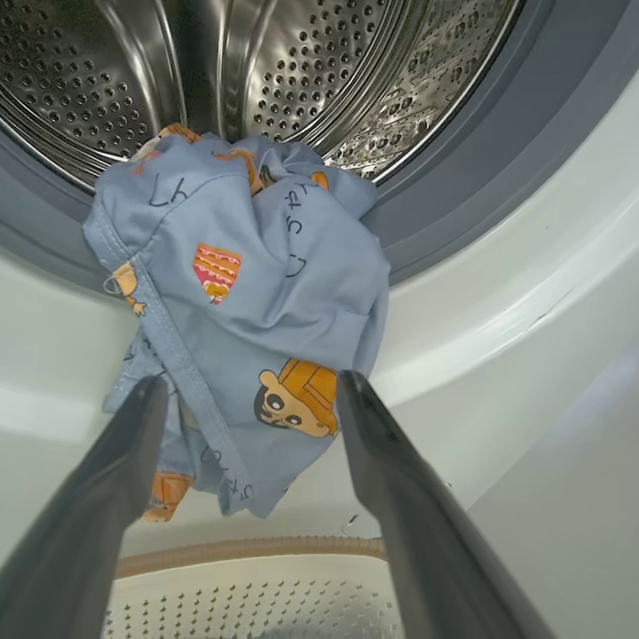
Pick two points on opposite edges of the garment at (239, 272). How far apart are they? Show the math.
Actual size ≈ 18.2 cm
Edges: (224, 141), (267, 514)
Size in pixels = √((267 − 224)² + (514 − 141)²) = 375 px
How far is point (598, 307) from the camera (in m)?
0.264
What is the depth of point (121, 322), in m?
0.204
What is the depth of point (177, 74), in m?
0.435
